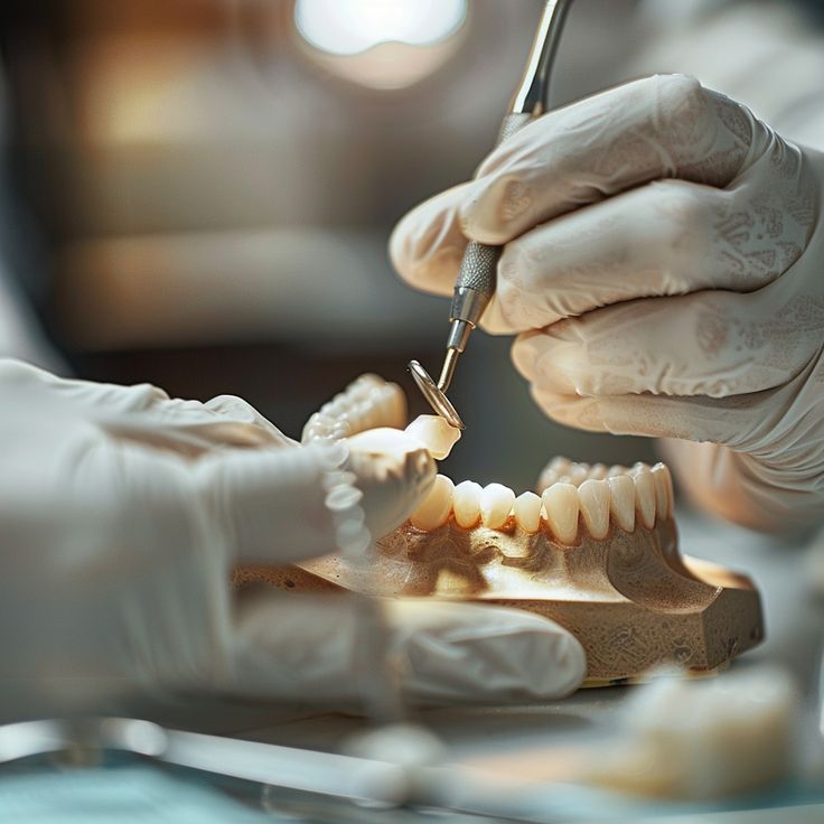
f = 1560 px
What length does the dental model at pixel (546, 555) have? Tell me briefly. -> 0.072 m.
Could you check which is nearer to the camera, the knurled metal tool grip or the dental model at pixel (546, 555)? Tell me briefly. -> the dental model
the knurled metal tool grip how wide
Tell me briefly. -> Somewhere near 0.006 m.
Quick one: depth of the metal tool tip? Tell me briefly. -> Estimated at 0.251 m.
Can you tell how far the row of artificial teeth at pixel (553, 504) is from the camera? Tell me briefly. -> Its depth is about 0.230 m.
